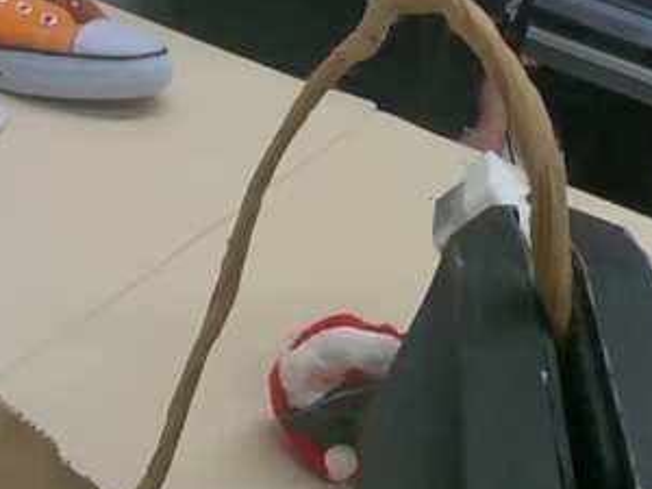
> The spot at (x=511, y=279) or the spot at (x=74, y=116): which one is nearer the camera?
The spot at (x=511, y=279)
> The spot at (x=490, y=33) or the spot at (x=270, y=429): which one is nearer the camera?
The spot at (x=490, y=33)
> The spot at (x=220, y=440) or the spot at (x=440, y=151): which one is nearer the camera?
The spot at (x=220, y=440)
> How far is the spot at (x=555, y=353) from me, looking through this camera?
About 0.066 metres
> Distance, the spot at (x=74, y=116) to the spot at (x=270, y=429)?
About 0.296 metres
> Measure the spot at (x=220, y=440) to the spot at (x=555, y=353), straight line.
About 0.299 metres
